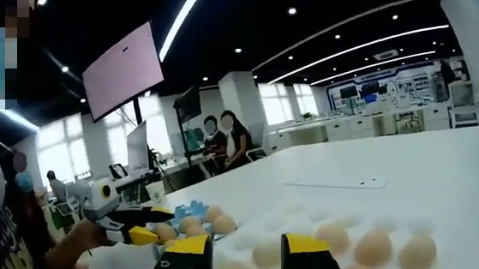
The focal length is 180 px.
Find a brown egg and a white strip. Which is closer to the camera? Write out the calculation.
Brown egg: pixel (223, 225), depth ≈ 27.3 cm
White strip: pixel (173, 31), depth ≈ 194.0 cm
Depths: 27.3 < 194.0
Closer to the camera: brown egg
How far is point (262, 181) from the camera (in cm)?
62.6
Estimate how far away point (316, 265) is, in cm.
7.0
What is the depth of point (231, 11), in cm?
226.9
